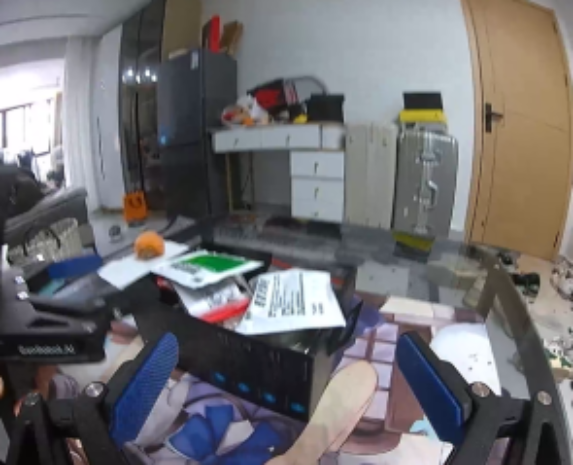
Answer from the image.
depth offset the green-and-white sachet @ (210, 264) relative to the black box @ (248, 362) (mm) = 68
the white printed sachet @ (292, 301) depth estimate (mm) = 175
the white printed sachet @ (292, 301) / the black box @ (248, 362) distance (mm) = 50
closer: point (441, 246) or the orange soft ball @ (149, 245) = orange soft ball @ (149, 245)
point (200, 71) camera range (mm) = 1650
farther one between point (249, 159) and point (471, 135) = point (249, 159)
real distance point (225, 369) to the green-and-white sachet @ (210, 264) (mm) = 91
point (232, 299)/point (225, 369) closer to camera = point (225, 369)
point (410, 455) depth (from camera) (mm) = 118
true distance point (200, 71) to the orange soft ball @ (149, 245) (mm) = 1788
